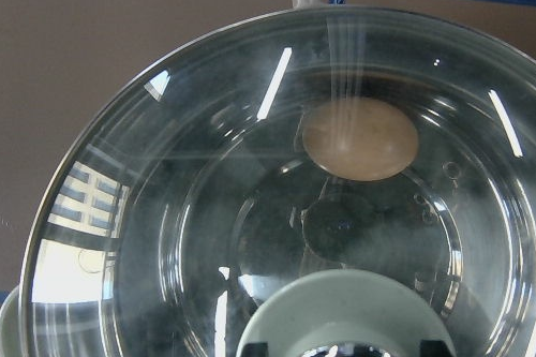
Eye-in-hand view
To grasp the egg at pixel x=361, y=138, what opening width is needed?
0.060 meters.
